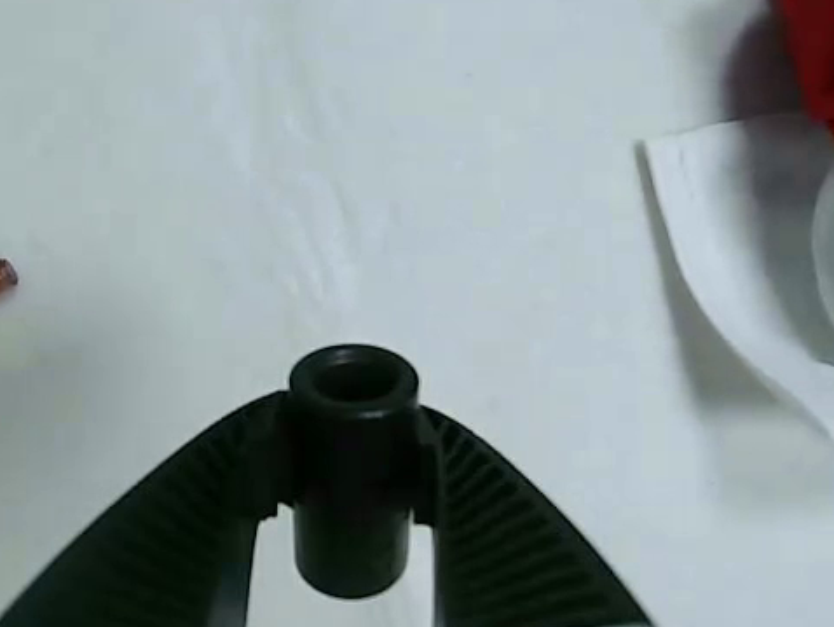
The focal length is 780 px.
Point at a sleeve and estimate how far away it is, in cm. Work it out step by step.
Pixel: (353, 495)
Opposite edges: (361, 344), (366, 595)
Span in the image = √((366 - 361)² + (595 - 344)²) = 251 px
Physical span ≈ 4.4 cm
Distance = focal length × physical span / span in the image = 780 × 4.4 / 251 = 13.7 cm
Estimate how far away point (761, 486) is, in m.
0.242
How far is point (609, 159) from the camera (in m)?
0.249
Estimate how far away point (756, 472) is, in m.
0.242
